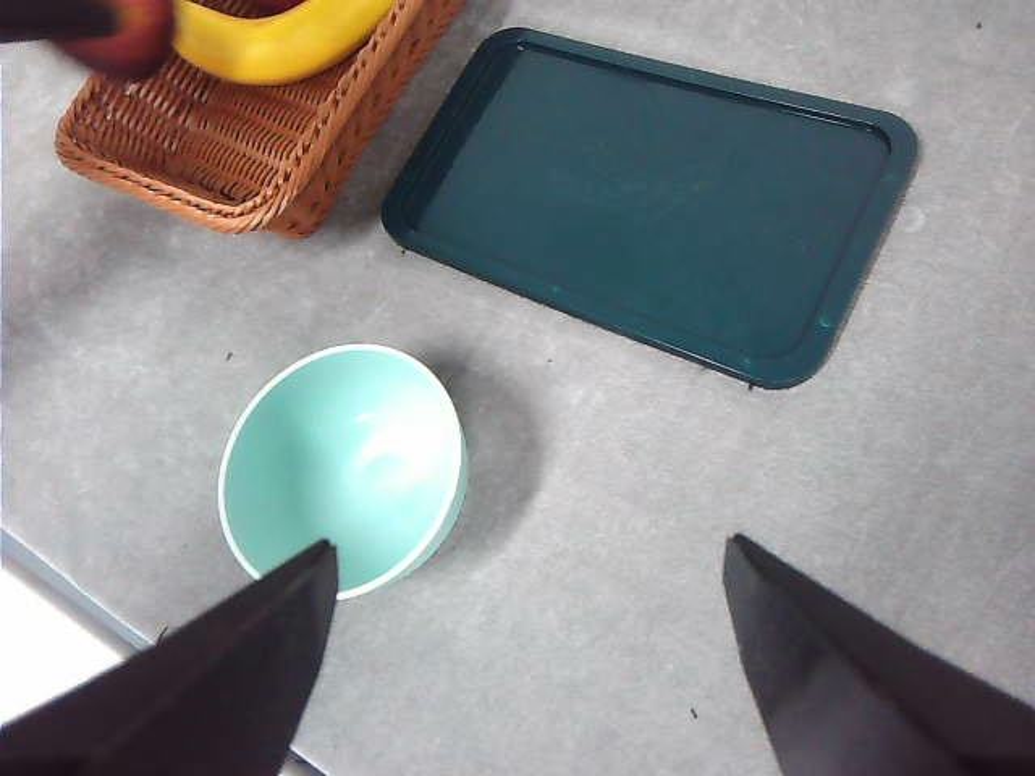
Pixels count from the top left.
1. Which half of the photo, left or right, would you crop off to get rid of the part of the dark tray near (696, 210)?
right
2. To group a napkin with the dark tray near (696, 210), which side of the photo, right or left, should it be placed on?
right
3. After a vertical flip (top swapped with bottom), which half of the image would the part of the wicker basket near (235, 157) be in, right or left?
left
